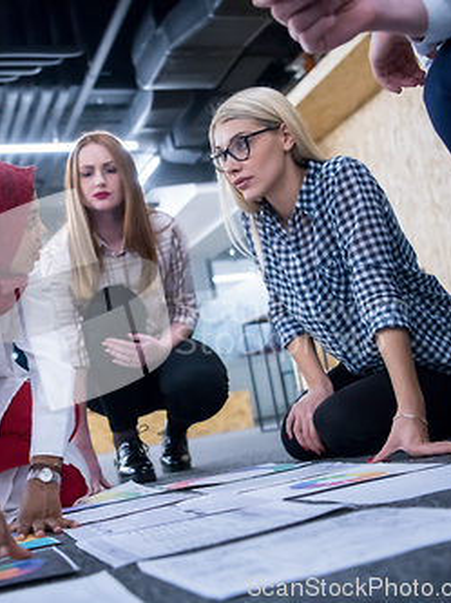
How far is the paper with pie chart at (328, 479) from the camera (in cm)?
93.8
